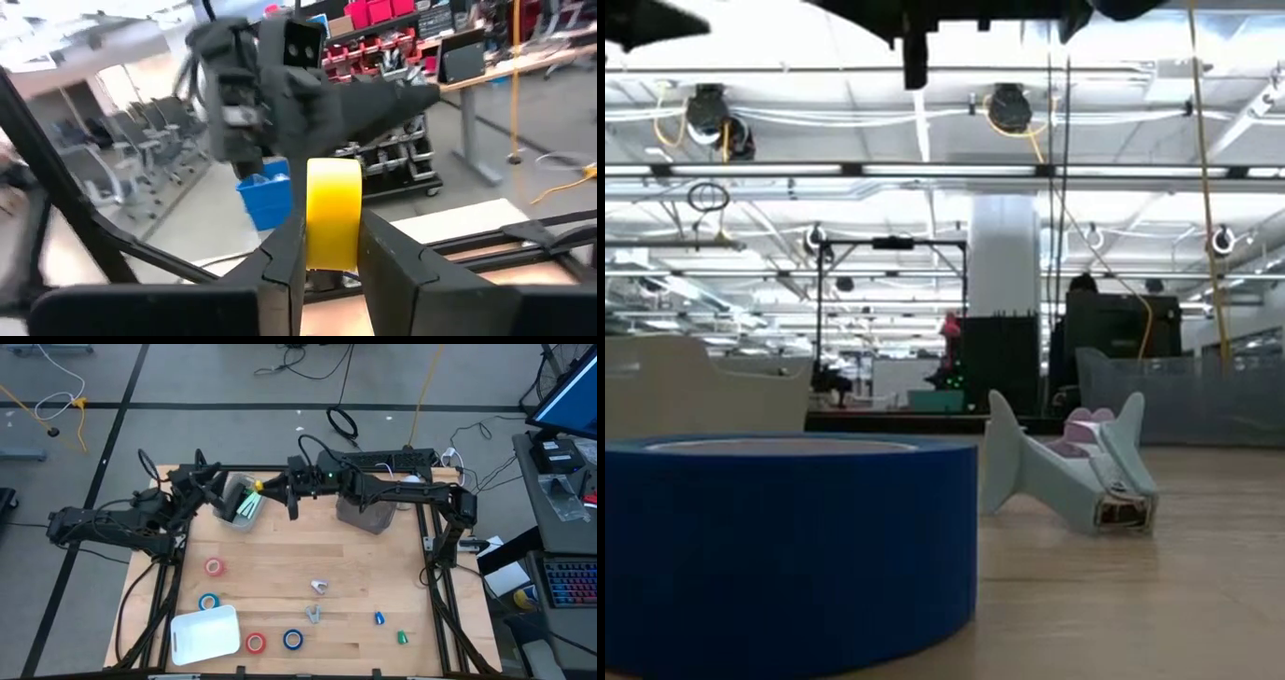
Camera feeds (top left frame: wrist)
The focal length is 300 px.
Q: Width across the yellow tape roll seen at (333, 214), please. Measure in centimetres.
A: Maybe 1.7 cm.
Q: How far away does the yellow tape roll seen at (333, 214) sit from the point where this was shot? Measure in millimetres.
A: The camera is 96 mm from the yellow tape roll seen at (333, 214).
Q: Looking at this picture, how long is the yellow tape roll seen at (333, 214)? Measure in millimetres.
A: Roughly 37 mm.
